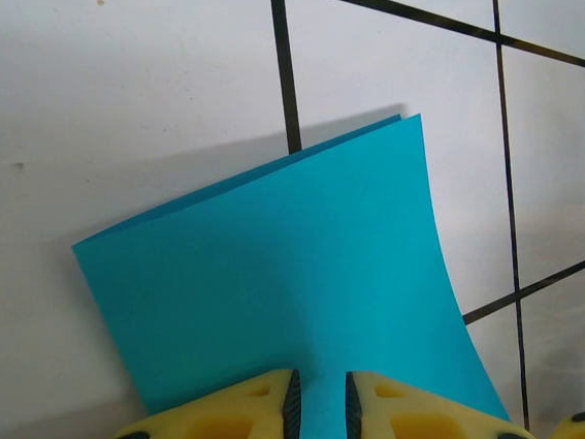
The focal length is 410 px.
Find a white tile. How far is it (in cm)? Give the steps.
Location: (551, 93)
Edges: (548, 59), (563, 268)
Apparent size = √((563 − 548)² + (268 − 59)²) = 210 px
Real size ≈ 9.5 cm
Depth = focal length × real size / apparent size = 410 × 9.5 / 210 = 18.5 cm
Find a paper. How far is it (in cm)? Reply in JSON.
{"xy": [301, 263], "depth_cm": 9.6}
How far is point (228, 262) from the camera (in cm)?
8.4
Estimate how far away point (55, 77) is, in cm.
6.8
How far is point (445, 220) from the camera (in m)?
0.13
